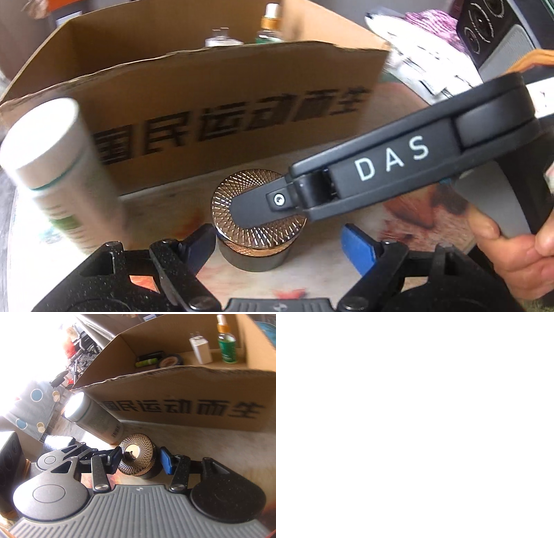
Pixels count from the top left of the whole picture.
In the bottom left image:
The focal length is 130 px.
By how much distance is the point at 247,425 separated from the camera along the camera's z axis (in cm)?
11.8

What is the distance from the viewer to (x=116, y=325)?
1.031m

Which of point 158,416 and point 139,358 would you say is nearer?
point 158,416

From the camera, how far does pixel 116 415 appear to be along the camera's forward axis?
0.261 m

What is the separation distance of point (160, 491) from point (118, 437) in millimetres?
197

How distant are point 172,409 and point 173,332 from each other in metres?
0.222

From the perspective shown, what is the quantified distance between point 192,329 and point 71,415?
30.1 cm

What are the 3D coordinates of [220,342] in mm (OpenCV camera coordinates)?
(151, -146, 172)

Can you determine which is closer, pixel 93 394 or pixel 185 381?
pixel 185 381

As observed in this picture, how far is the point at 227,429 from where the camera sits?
0.489 ft

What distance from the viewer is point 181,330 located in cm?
23.4

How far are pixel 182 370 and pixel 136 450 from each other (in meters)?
0.094

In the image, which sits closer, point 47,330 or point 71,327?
point 47,330

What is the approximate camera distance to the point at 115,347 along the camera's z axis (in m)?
0.299

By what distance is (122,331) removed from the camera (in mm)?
1089

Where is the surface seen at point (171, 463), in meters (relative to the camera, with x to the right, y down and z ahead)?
(0.026, 0.035, 0.096)

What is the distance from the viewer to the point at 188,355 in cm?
27.3
